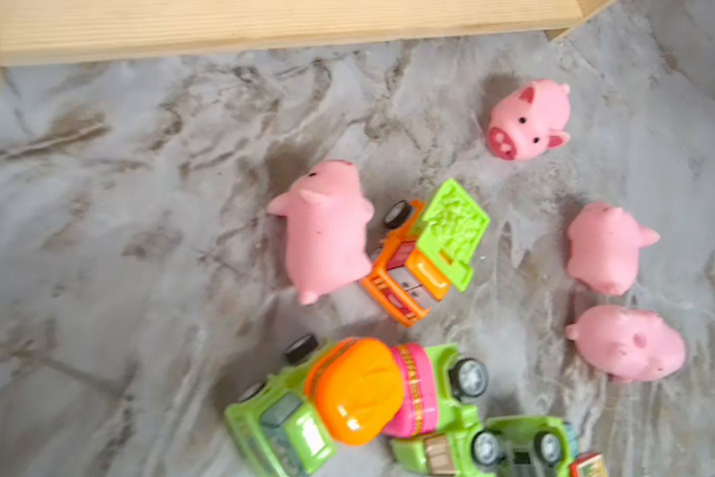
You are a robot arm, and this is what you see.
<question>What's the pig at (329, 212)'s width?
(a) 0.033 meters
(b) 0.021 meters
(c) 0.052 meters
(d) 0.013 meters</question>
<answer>a</answer>
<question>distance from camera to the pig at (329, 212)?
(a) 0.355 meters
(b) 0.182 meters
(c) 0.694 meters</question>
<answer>b</answer>
